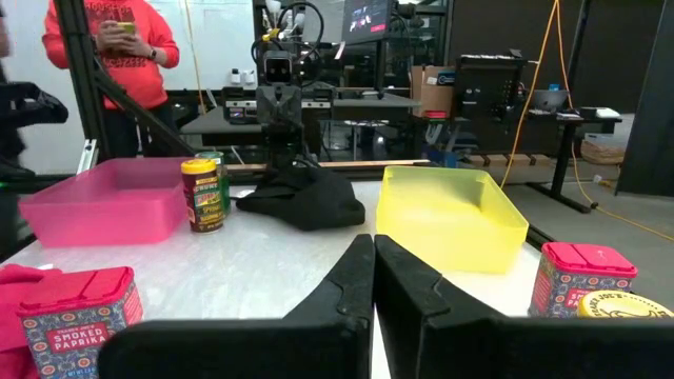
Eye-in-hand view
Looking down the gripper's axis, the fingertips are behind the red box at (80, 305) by 10 cm.
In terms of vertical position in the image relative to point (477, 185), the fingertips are further down.
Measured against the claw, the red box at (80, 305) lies left.
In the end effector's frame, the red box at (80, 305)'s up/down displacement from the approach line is 11 cm down.
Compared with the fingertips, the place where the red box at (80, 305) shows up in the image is lower.
